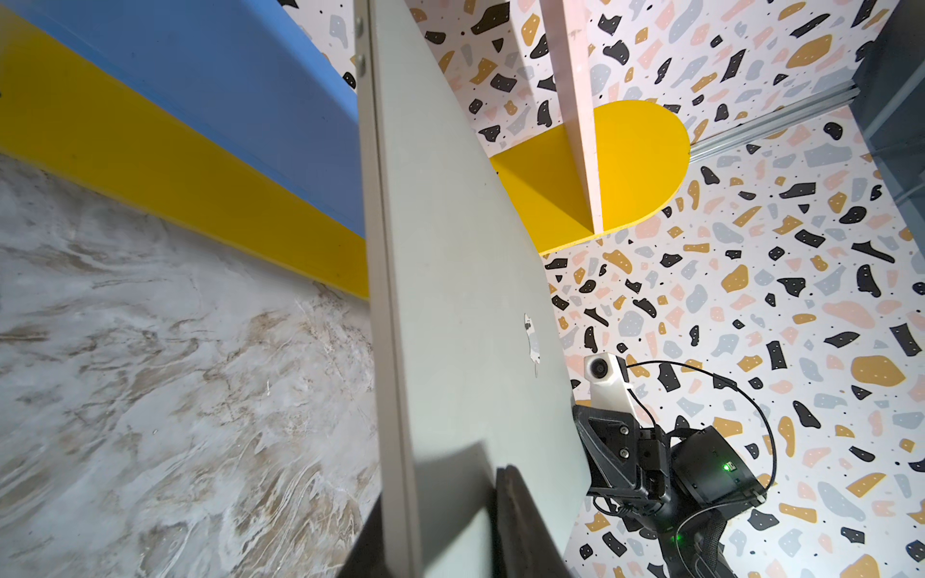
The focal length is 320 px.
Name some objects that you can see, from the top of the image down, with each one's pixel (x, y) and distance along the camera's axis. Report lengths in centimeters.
1. pale pink wooden post: [565, 23]; 22.2 cm
2. yellow rounded board: [643, 148]; 45.6 cm

